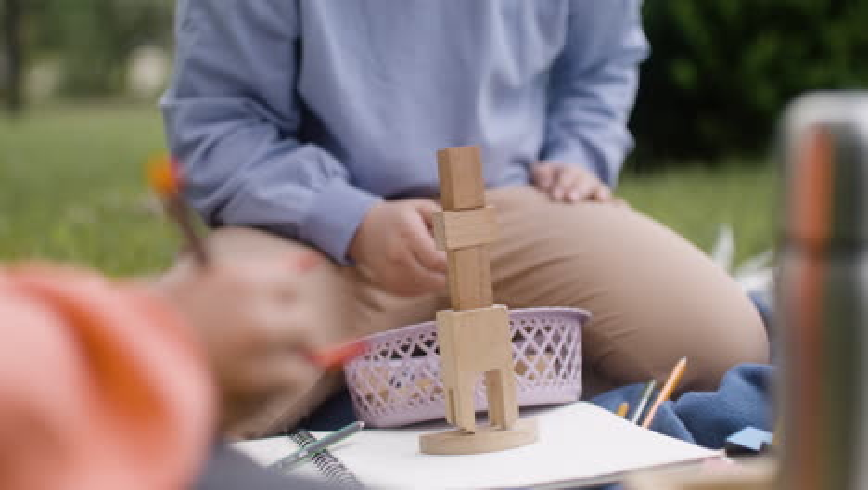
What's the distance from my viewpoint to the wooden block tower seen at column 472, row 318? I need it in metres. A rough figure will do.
1.36 metres or so.
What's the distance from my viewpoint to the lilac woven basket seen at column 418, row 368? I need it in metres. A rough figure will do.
1.54 metres or so.
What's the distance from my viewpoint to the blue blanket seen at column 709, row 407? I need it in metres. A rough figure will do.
1.49 metres or so.
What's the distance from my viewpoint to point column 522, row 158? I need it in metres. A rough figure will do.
1.81 metres or so.
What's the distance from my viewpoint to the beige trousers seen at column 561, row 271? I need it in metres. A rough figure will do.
1.68 metres or so.
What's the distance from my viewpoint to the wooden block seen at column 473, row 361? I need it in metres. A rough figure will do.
1.37 metres or so.
